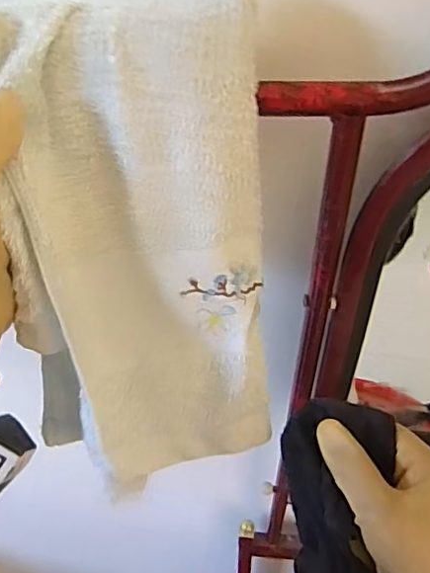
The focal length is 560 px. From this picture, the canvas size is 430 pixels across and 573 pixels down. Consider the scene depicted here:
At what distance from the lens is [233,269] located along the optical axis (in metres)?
0.330

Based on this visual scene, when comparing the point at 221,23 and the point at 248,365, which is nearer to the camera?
the point at 221,23

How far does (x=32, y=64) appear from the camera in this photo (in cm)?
29.3

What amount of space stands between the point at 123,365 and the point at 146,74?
165 mm

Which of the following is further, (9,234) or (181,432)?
(181,432)

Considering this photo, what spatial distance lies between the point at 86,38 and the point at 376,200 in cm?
20.0

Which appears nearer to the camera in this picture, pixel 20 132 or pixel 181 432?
pixel 20 132

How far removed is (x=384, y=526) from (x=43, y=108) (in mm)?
291

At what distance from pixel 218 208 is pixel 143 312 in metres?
0.078

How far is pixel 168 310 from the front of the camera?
1.114 feet

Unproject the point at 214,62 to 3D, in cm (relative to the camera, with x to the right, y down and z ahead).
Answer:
(-0.1, -11.2, 29.7)

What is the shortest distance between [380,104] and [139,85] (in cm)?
13.1

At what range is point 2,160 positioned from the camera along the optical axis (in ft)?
0.940

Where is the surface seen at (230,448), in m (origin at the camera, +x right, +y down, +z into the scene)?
(0.010, 0.104, 0.353)

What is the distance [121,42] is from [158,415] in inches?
8.32

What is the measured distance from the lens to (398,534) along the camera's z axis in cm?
29.5

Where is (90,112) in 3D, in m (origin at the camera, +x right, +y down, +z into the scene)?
(-0.068, -0.093, 0.312)

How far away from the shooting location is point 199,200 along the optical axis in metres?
0.314

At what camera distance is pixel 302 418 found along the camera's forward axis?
0.360 metres

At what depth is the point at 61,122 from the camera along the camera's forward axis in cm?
31.7

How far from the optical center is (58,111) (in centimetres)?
31.5
